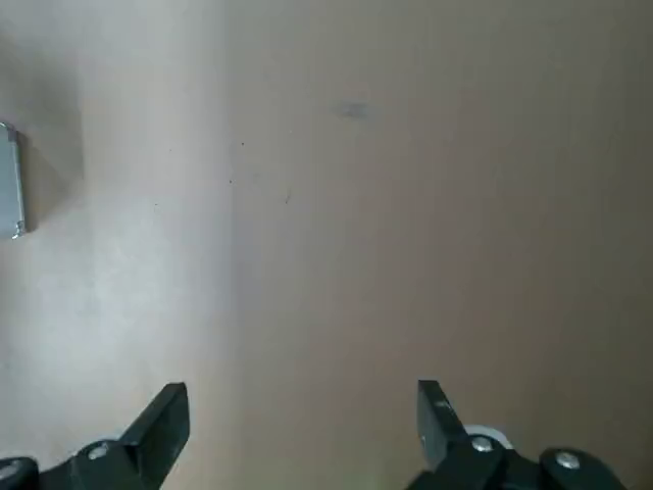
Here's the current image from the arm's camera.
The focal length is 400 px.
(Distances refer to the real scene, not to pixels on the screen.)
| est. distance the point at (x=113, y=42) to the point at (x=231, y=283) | 15in |
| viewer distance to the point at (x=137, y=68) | 22in |
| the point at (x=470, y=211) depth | 22in |
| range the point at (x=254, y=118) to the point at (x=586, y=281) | 21in |
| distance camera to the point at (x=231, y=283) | 23in |
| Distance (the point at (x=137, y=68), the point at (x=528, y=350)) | 28in |
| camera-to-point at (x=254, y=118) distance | 22in |
